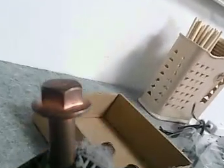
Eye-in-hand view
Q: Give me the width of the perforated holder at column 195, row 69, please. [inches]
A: Approximately 8.1 inches
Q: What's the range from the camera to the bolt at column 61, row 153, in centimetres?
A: Approximately 10.8 centimetres
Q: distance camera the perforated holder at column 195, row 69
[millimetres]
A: Approximately 580 millimetres
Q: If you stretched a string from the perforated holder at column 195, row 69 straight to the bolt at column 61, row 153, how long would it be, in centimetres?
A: Approximately 54.0 centimetres
